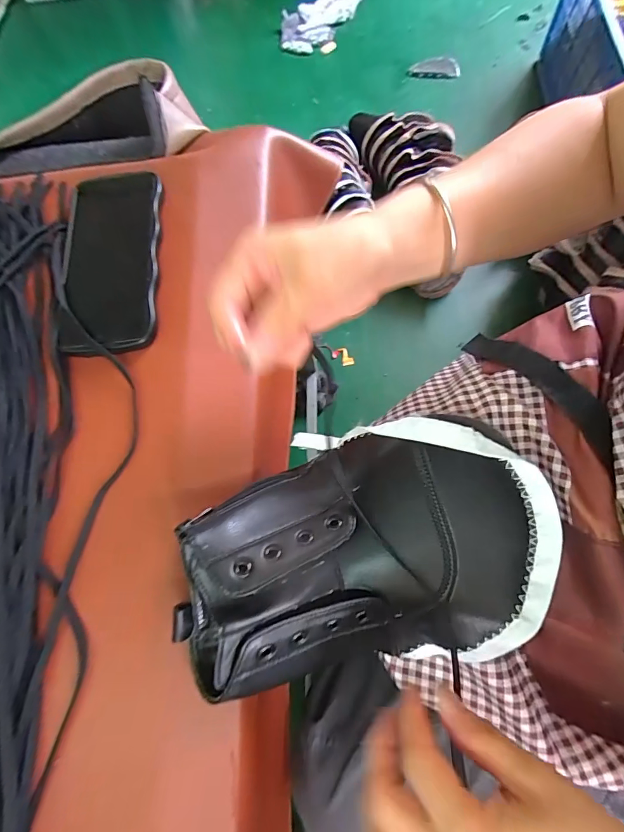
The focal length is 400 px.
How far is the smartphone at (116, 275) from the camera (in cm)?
32.6
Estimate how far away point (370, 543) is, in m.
0.227
